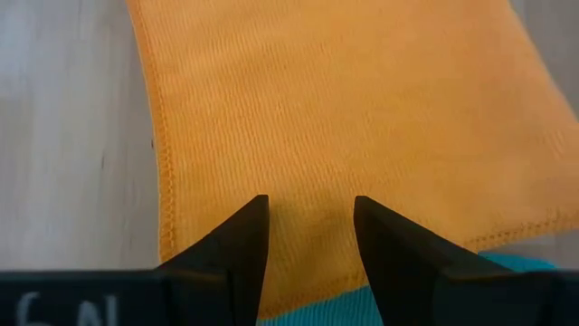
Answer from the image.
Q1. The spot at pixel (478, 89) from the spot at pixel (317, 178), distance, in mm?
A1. 81 mm

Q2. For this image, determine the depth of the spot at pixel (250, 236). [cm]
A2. 7.2 cm

